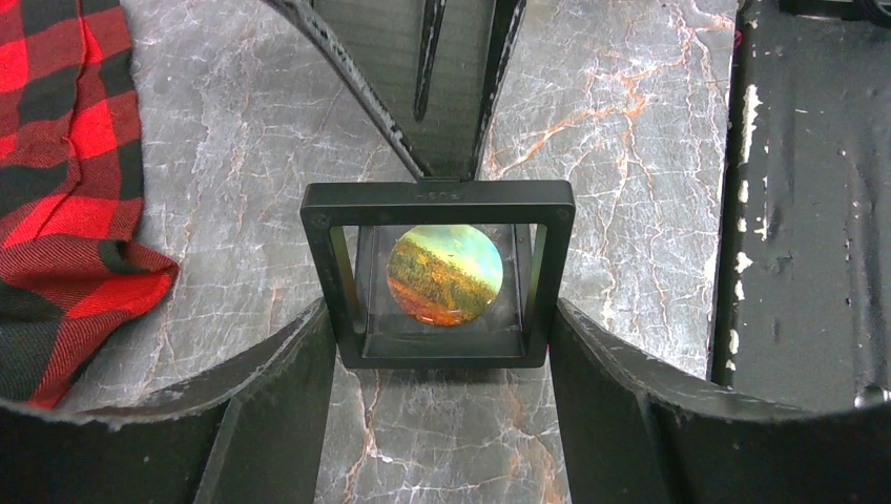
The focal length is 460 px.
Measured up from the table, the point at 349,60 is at 8.7 centimeters.
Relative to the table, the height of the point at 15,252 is 3.2 centimeters.
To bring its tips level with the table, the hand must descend 3.2 centimeters.
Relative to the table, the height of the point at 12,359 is 4.5 centimeters.
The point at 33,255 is 3.3 centimeters above the table.
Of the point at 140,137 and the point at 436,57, the point at 140,137 is lower.
